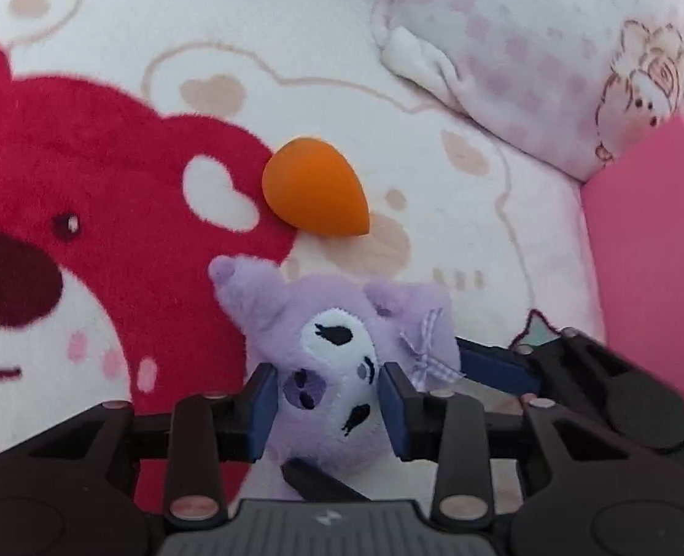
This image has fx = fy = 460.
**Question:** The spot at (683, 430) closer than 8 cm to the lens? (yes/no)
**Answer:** no

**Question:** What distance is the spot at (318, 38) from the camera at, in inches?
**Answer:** 10.3

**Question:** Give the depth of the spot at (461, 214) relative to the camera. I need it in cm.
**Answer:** 25.3

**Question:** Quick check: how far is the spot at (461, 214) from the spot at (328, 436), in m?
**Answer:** 0.154

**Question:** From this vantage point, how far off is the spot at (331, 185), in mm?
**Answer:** 194

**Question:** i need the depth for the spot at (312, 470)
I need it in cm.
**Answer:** 15.4

